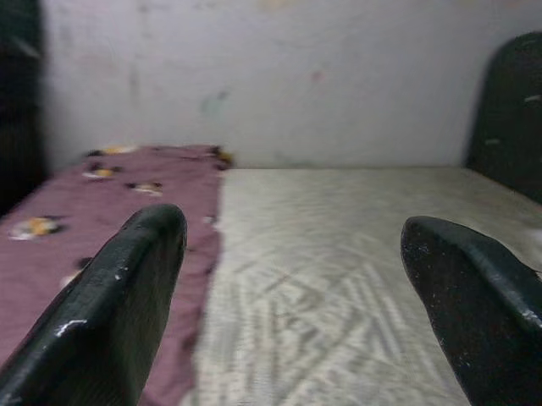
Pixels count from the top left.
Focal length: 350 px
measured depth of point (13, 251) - 84.0 centimeters
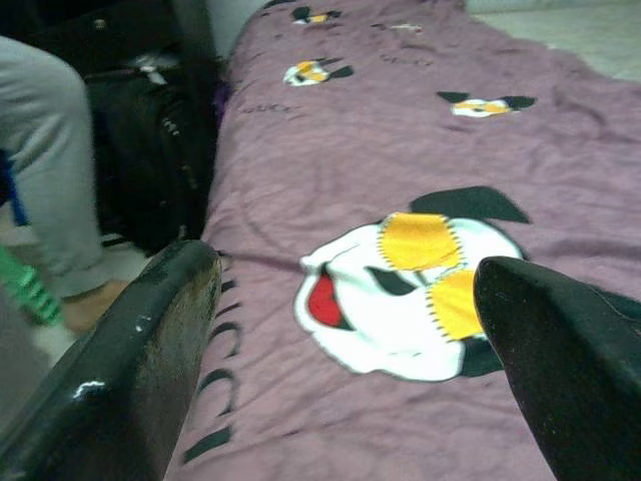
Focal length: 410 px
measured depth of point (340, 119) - 59.2 centimeters
